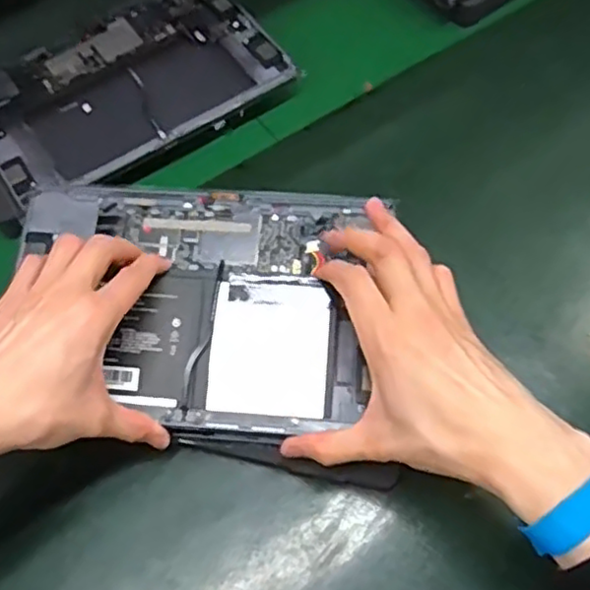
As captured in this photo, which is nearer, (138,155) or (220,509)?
(220,509)

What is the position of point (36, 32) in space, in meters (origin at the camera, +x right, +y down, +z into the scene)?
(-0.268, -0.271, 0.684)

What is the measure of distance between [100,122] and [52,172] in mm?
62

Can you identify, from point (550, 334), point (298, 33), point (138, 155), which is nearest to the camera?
point (550, 334)

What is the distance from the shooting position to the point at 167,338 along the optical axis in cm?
42.2

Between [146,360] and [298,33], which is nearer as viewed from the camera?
[146,360]

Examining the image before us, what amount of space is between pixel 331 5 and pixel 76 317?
432mm

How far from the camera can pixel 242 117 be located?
57.8 centimetres

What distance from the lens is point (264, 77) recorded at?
572 millimetres

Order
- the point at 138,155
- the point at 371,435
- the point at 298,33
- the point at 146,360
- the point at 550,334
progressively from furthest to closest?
the point at 298,33
the point at 138,155
the point at 550,334
the point at 146,360
the point at 371,435

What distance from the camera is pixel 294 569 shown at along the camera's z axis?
40.8cm

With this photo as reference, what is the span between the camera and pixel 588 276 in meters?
0.501

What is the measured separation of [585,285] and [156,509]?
33.8cm

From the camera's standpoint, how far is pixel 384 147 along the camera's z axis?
0.542 m

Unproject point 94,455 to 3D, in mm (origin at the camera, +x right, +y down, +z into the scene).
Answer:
(-133, 106, 421)

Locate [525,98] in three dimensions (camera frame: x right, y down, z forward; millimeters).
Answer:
(172, -147, 541)

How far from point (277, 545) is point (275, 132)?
0.334 metres

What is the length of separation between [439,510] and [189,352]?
0.607ft

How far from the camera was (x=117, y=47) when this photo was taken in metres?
0.590

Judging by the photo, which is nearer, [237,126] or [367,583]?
[367,583]

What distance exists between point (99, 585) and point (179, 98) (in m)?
0.383

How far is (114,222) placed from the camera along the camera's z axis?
465mm

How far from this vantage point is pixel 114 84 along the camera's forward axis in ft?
1.881
